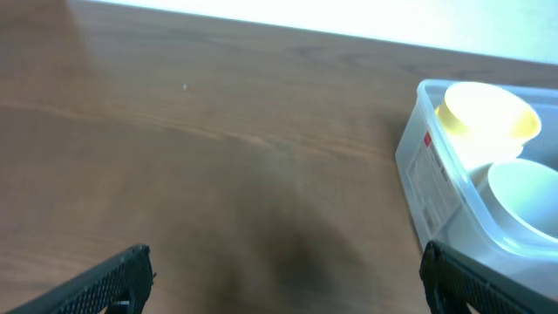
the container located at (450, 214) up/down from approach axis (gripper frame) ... Down: 59 mm.
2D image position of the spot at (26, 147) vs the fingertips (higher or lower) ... Higher.
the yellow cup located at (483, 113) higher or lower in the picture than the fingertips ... Higher.
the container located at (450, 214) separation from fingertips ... 174 mm.
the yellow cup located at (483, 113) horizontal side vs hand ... Right.
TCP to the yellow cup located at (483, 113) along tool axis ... 180 mm.
